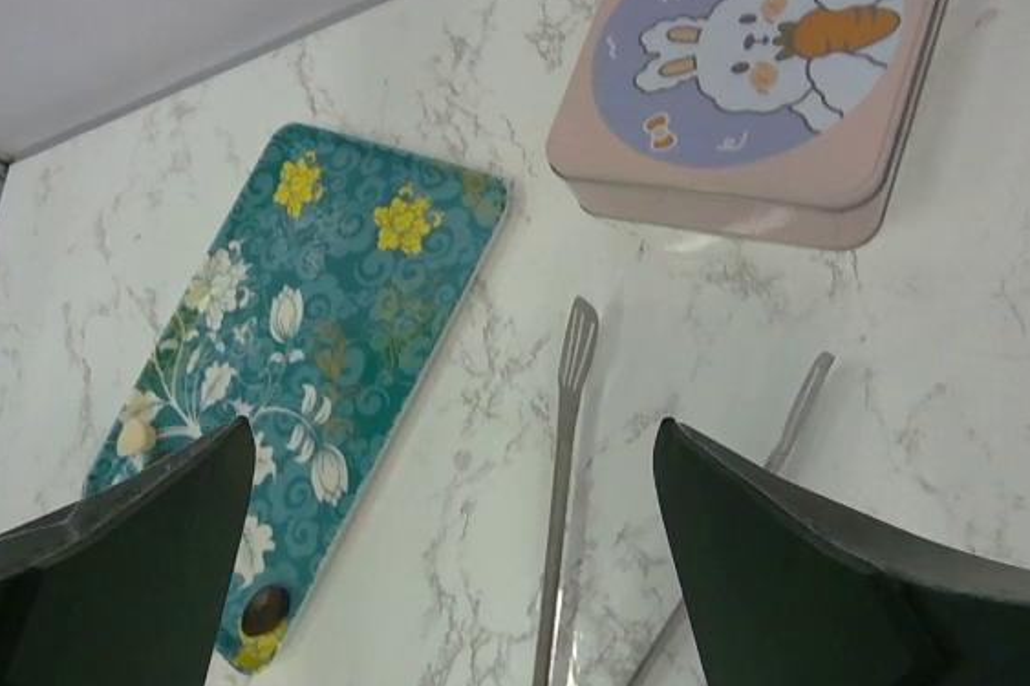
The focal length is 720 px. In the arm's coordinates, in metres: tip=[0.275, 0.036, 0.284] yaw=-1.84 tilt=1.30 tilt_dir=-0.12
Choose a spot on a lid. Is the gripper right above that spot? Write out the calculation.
Lid: pixel (752, 50)
Where the gripper would land: (705, 554)
Error right in the image ~ 0.072 m
Error up in the image ~ 0.250 m
Image right, in the arm's axes = (cos(yaw), sin(yaw)) = (cos(-1.84), sin(-1.84)) = (-0.266, -0.964)
Image up, in the arm's axes = (-sin(yaw), cos(yaw)) = (0.964, -0.266)
Move = error right * image right + error up * image up = 0.072 * (-0.266, -0.964) + 0.250 * (0.964, -0.266) = (0.222, -0.136) m
Target = tip + move = (0.275, 0.036) + (0.222, -0.136) = (0.497, -0.100) m
Length of the move = sqrt(0.222**2 + (-0.136)**2) = 0.260 m
Lined up (within 0.02 m)? 0.260 >= 0.02, so no
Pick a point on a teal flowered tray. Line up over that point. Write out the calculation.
Teal flowered tray: pixel (306, 328)
Where the gripper would land: (705, 554)
Error right in the image ~ -0.273 m
Error up in the image ~ 0.183 m
Image right, in the arm's axes = (cos(yaw), sin(yaw)) = (cos(-1.84), sin(-1.84)) = (-0.266, -0.964)
Image up, in the arm's axes = (-sin(yaw), cos(yaw)) = (0.964, -0.266)
Move = error right * image right + error up * image up = -0.273 * (-0.266, -0.964) + 0.183 * (0.964, -0.266) = (0.249, 0.214) m
Target = tip + move = (0.275, 0.036) + (0.249, 0.214) = (0.524, 0.250) m
Length of the move = sqrt(0.249**2 + 0.214**2) = 0.328 m
Lined up before moving (within 0.02 m)? 0.328 >= 0.02, so no
